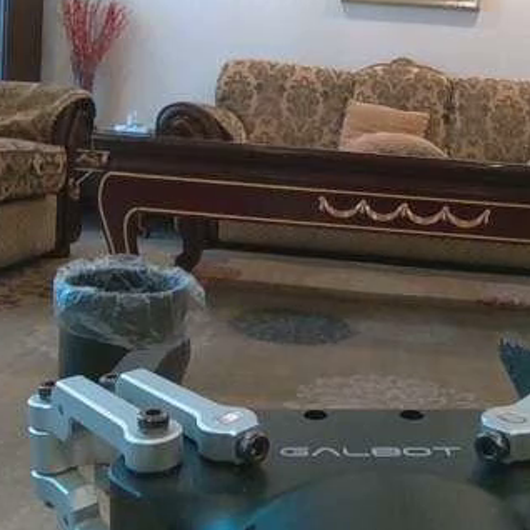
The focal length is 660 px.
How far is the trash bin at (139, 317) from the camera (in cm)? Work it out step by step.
True size: about 22.3 cm
Edge pixels: (55, 316), (190, 319)
Size in pixels = sqrt((190 - 55)^2 + (319 - 316)^2) = 135 px
Depth = focal length * true size / size in pixels = 660 * 22.3 / 135 = 109.0 cm
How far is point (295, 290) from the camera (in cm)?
233.0
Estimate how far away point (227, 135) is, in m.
2.93
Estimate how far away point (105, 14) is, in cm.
387.2
